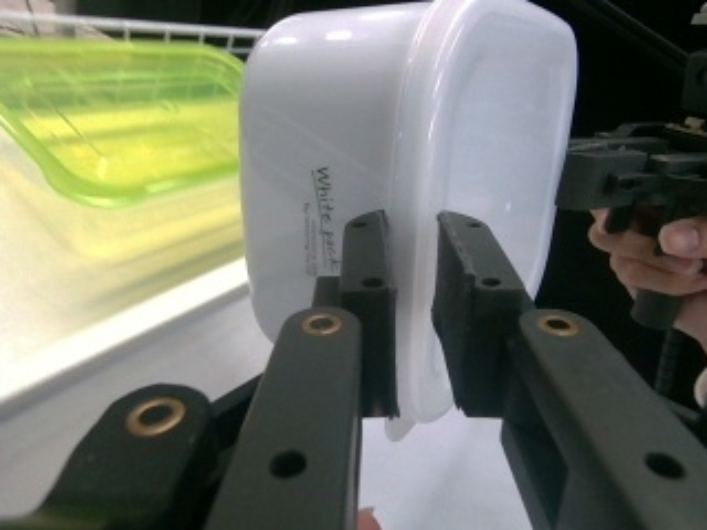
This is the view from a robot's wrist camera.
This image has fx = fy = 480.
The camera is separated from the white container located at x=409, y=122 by 4 inches.
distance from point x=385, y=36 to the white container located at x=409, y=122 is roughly 1 inch
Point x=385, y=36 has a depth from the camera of 5 inches.
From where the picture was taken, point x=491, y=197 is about 7 inches away.
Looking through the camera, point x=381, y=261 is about 4 inches away.
